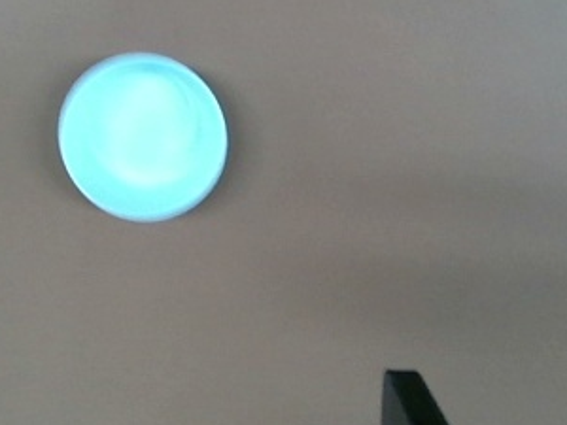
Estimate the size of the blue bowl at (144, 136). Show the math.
True span ≈ 12.5 cm
Edges: (57, 137), (227, 137)
Span in pixels = 227 − 57 = 170 px
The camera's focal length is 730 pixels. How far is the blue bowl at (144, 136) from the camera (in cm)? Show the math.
Distance from the camera = focal length × true span ÷ span in pixels = 730 × 12.5 ÷ 170 = 53.7 cm
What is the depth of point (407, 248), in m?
0.586
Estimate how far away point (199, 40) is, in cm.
55.7
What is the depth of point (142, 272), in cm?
58.7
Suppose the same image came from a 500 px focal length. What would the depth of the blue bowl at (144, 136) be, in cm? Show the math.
Distance from the camera = focal length × true span ÷ span in pixels = 500 × 12.5 ÷ 170 = 36.8 cm
